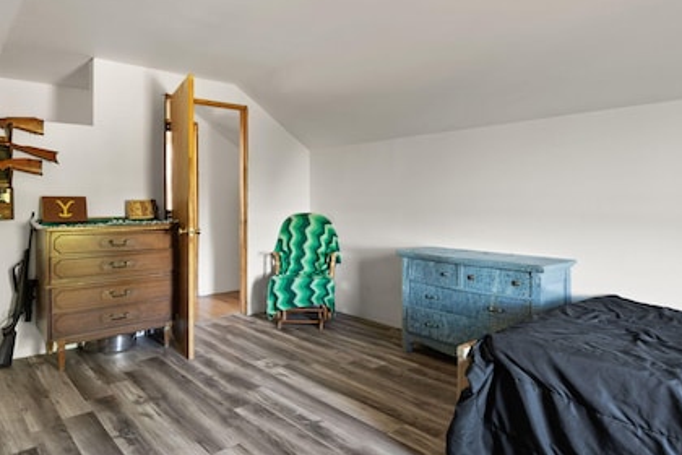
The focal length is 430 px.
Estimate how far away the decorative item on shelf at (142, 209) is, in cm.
359.0
